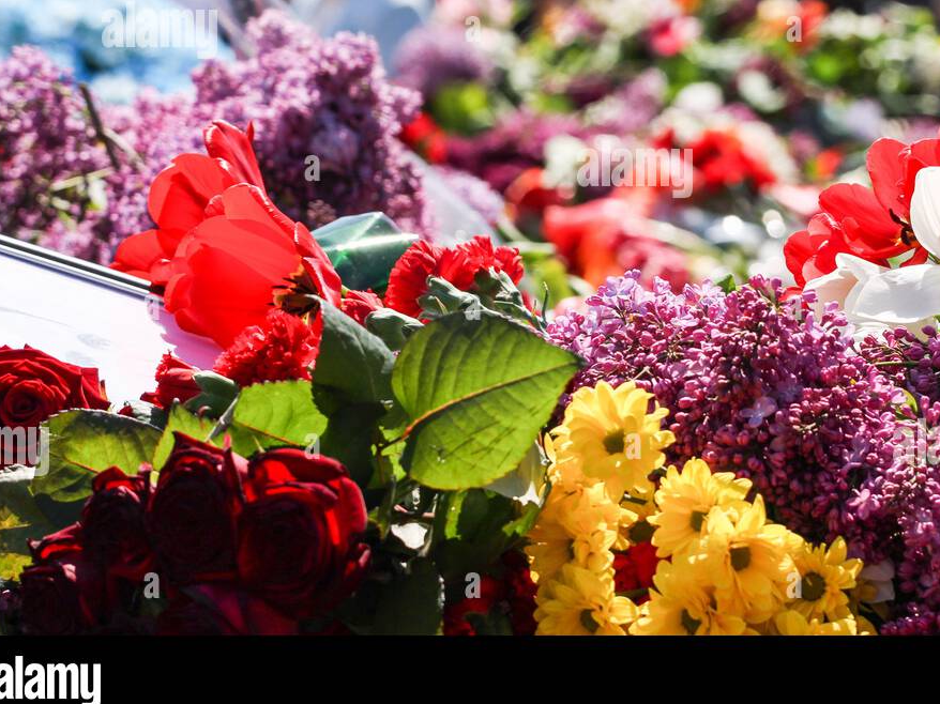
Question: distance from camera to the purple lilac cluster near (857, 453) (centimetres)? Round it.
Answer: About 77 cm

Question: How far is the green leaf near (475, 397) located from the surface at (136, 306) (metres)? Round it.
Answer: About 0.22 m

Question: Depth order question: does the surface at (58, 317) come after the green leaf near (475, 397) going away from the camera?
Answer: Yes

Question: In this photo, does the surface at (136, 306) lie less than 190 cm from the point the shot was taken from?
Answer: Yes

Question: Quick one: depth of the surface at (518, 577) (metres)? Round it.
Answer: About 0.75 m

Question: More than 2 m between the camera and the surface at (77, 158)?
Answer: No

